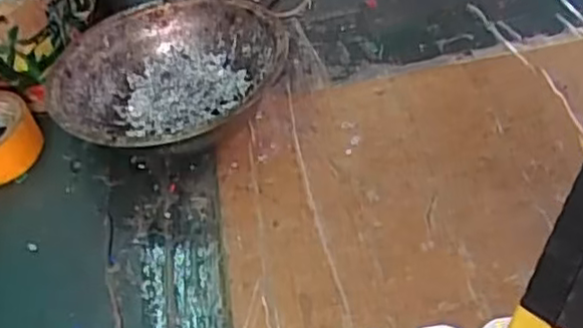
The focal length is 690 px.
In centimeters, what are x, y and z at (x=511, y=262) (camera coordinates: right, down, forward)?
(9.9, 4.4, 30.3)

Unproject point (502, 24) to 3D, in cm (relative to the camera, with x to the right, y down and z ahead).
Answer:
(13.5, -8.9, 42.7)

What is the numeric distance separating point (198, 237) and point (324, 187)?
67 mm

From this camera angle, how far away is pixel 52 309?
12.91 inches

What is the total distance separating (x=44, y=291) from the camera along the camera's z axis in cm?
33.6

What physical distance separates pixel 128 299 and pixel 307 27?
215 mm

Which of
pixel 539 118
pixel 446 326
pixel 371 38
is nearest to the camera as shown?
pixel 446 326

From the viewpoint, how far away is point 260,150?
374mm

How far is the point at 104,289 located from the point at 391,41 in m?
0.226

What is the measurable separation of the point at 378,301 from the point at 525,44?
0.203 m

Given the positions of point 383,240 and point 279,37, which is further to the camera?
point 279,37

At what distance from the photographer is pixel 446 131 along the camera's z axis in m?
0.365

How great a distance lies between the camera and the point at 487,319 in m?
0.285

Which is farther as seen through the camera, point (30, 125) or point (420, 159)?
point (30, 125)

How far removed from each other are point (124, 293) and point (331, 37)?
0.209 meters

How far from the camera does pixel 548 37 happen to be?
1.349ft

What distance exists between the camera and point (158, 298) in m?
0.324

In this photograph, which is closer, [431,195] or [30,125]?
[431,195]

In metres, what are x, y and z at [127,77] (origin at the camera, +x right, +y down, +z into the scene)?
(-0.098, -0.052, 0.425)

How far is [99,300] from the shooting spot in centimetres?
32.7

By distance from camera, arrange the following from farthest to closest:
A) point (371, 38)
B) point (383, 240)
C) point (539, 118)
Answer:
point (371, 38)
point (539, 118)
point (383, 240)

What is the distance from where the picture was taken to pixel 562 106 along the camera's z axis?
1.196ft

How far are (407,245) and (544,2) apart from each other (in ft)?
0.722
